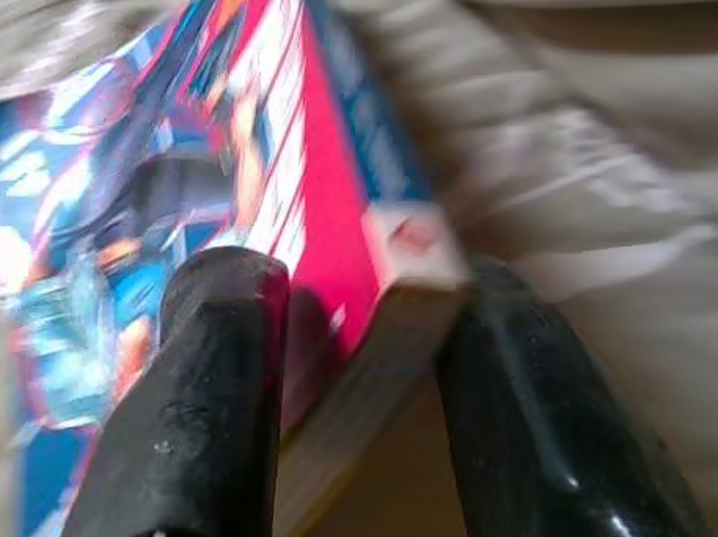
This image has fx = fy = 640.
The book near (143, 234) lies at roughly 7.7 in from the camera.
Going straight from the book near (143, 234) to point (275, 416) covers 5.8 in.
Of point (360, 387) and point (249, 374), the more distant from the viewpoint is point (360, 387).
Of the pair point (707, 7) and point (275, 416), the one farther out is point (707, 7).
The distance from point (146, 250) to point (154, 171) is 1.2 in.
Point (2, 168) is at a depth of 9.7 in.
Measured point to point, point (707, 7) and point (249, 374) are 6.2 in apart.
